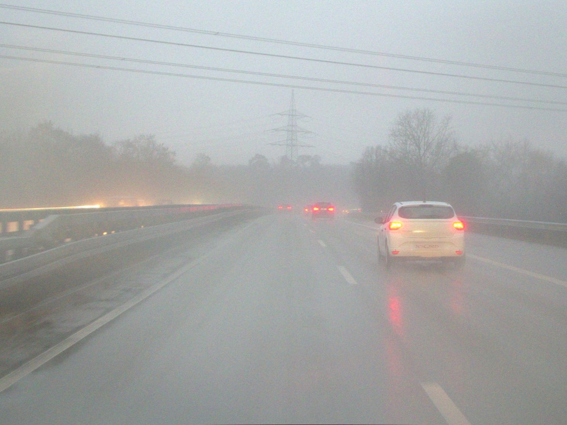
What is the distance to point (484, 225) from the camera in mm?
24995

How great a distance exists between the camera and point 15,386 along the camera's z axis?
9784 millimetres

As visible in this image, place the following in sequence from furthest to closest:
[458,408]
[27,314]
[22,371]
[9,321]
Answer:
[27,314] > [9,321] > [22,371] > [458,408]

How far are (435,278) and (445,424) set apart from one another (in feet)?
55.6

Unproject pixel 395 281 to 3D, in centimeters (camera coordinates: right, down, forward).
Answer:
(232, 143, 2519)

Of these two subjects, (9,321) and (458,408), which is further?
(9,321)

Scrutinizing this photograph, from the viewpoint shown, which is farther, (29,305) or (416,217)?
(416,217)

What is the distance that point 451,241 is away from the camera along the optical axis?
984 inches

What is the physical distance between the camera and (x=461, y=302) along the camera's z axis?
2508 centimetres

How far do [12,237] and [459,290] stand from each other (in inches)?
379

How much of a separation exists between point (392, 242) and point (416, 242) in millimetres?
518

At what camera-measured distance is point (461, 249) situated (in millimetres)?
25031

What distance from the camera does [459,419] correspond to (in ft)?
28.2

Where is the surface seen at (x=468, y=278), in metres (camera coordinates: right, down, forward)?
(3.82, 1.35, 24.94)

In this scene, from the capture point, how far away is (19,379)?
1001 centimetres

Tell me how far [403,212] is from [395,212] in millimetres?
170

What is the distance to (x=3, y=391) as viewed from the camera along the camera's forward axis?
954 cm

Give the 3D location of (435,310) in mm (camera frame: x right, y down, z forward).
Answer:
(3148, 2020, 25086)

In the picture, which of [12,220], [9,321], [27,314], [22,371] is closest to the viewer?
[22,371]

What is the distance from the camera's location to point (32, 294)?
1629cm

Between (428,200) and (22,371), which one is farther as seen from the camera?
(428,200)

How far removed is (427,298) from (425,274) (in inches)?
19.5

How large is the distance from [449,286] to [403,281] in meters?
0.96
